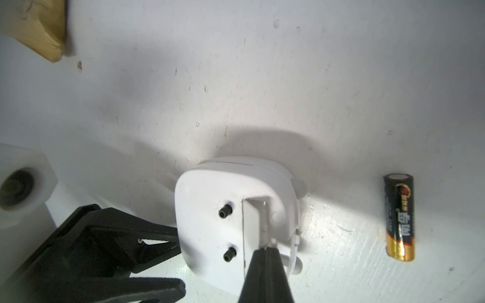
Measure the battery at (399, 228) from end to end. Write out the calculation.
True size ≈ 5.0 cm
Edge pixels: (398, 173), (401, 260)
Apparent size = √((401 - 398)² + (260 - 173)²) = 87 px
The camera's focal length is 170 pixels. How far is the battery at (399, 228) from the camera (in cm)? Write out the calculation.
Depth = focal length × true size / apparent size = 170 × 5.0 / 87 = 9.8 cm
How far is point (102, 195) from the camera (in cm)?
23.1
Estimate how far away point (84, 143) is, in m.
0.22
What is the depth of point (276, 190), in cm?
9.9
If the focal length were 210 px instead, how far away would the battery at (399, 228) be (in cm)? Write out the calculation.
Depth = focal length × true size / apparent size = 210 × 5.0 / 87 = 12.1 cm
